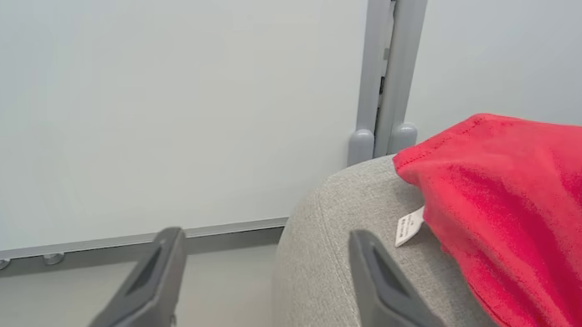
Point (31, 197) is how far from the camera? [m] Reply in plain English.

Depth: 0.602 metres.

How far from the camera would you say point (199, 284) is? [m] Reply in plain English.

Estimated at 0.679 metres.

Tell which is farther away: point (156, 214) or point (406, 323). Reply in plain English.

It would be point (156, 214).

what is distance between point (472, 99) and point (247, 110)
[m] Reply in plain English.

Approximately 0.344 metres.

